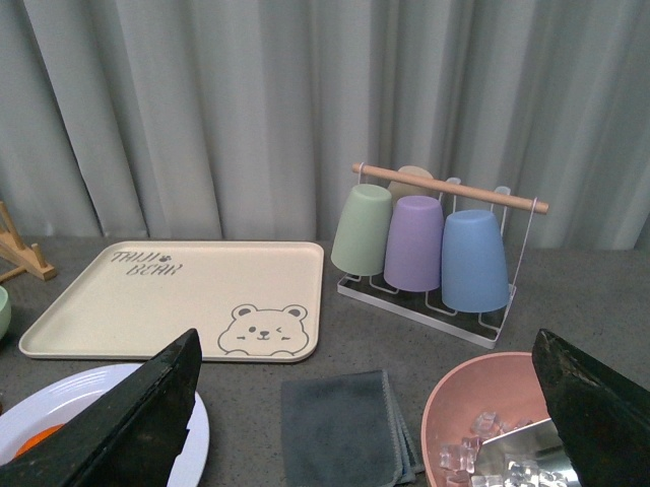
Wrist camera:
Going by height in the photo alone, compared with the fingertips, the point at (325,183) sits higher.
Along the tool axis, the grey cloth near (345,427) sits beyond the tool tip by 184 mm.
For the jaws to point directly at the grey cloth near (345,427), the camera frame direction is down.
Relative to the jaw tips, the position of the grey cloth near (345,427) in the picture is lower.
